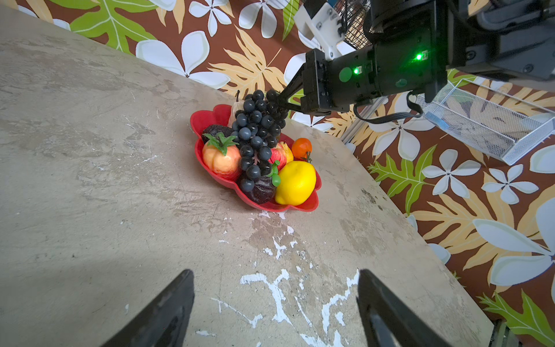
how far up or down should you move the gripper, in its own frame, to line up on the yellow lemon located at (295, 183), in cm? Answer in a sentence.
The gripper's vertical error to the yellow lemon located at (295, 183), expressed in its own frame, is 6.4 centimetres down.
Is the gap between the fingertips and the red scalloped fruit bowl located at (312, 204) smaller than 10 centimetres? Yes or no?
No
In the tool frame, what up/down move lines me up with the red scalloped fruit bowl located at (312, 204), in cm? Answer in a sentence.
In the gripper's frame, the vertical correction needed to align with the red scalloped fruit bowl located at (312, 204) is 10.3 centimetres down.
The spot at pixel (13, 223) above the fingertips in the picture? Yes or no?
Yes.
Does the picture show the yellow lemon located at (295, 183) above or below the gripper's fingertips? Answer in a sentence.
In the picture, the yellow lemon located at (295, 183) is above the gripper's fingertips.
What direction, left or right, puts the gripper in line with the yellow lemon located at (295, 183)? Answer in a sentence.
With the gripper as reference, the yellow lemon located at (295, 183) sits to the right.
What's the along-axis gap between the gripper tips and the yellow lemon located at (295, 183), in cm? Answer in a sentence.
The along-axis distance from the fingertips to the yellow lemon located at (295, 183) works out to 20.4 centimetres.
